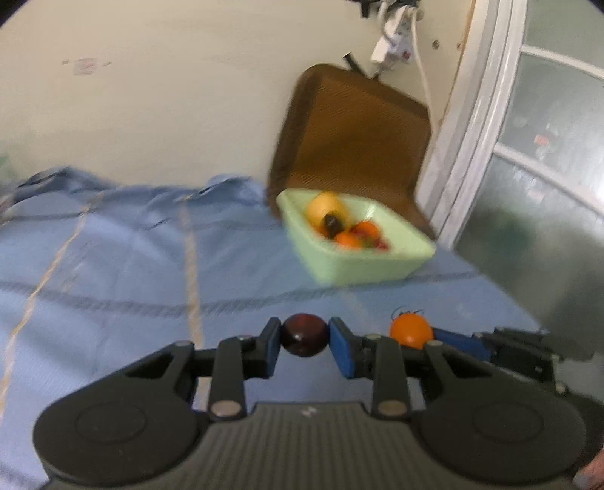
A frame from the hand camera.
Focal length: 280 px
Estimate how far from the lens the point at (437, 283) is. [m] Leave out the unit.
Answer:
0.366
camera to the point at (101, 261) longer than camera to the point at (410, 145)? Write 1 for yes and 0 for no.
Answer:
0
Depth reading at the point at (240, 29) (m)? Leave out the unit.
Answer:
0.306
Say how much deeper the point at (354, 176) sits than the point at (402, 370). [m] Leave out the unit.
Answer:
0.459
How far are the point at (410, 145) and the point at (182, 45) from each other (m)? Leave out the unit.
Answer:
0.491
